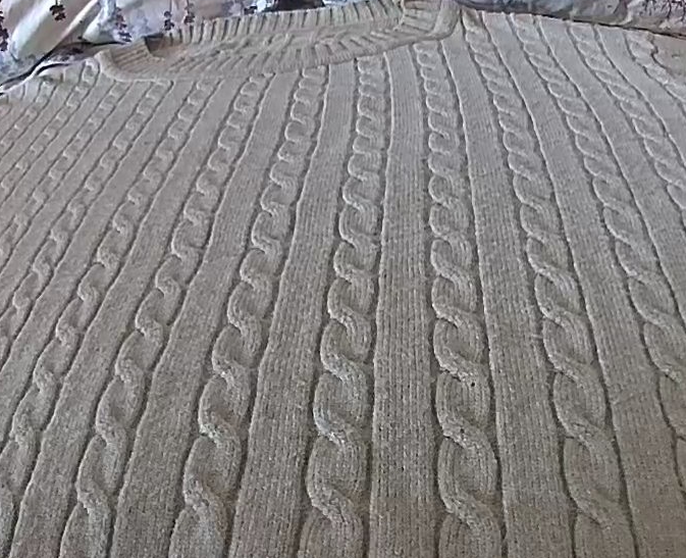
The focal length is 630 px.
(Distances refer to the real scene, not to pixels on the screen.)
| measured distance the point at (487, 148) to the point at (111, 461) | 16.7 cm |
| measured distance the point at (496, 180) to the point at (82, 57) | 33.7 cm |
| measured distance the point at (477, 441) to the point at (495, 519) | 2.0 cm |
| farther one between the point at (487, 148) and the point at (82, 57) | The point at (82, 57) |
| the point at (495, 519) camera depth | 11.5 cm |
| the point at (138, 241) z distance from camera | 20.7 cm |
